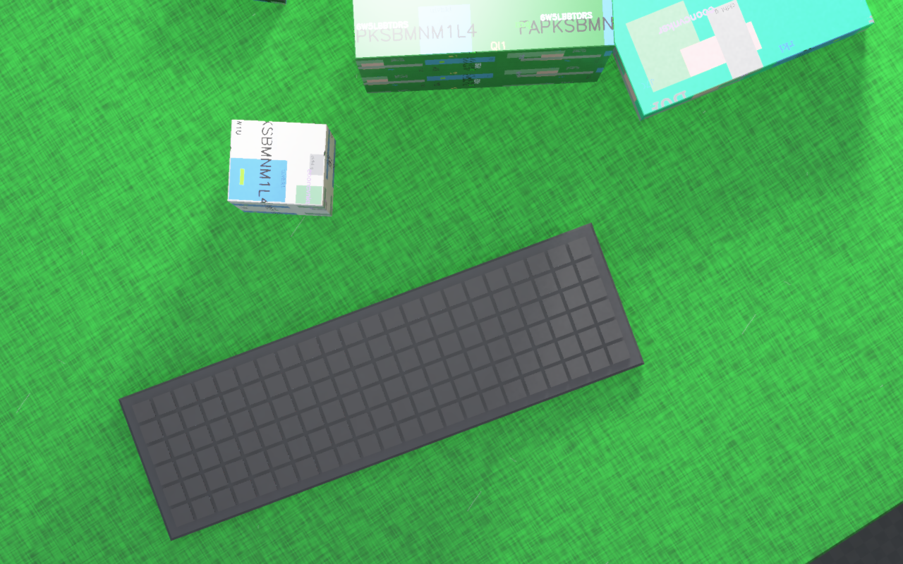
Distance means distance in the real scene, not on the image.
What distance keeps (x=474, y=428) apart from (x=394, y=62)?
1.310 ft

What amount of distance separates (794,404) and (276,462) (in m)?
0.448

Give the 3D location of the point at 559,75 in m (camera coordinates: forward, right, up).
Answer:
(2.586, 0.090, 0.173)

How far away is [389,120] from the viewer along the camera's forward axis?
266.4cm

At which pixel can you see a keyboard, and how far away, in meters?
(381, 381), 2.644 meters

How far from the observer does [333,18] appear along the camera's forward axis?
266.6cm

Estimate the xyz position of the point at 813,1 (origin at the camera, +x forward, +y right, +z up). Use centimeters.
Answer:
(260.4, 30.5, 23.7)

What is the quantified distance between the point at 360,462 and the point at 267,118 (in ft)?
1.008

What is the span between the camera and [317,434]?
8.662 ft

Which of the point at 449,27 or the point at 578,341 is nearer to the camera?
the point at 449,27

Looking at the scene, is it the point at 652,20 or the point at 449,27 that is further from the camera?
the point at 652,20

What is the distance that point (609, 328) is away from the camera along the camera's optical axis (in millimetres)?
2642

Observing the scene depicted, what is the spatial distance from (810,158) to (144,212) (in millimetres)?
576

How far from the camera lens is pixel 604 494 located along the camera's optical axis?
8.712ft

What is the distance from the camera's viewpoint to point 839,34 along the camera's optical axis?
260.3 centimetres

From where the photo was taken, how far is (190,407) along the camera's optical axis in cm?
264.4

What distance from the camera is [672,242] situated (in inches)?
104.74
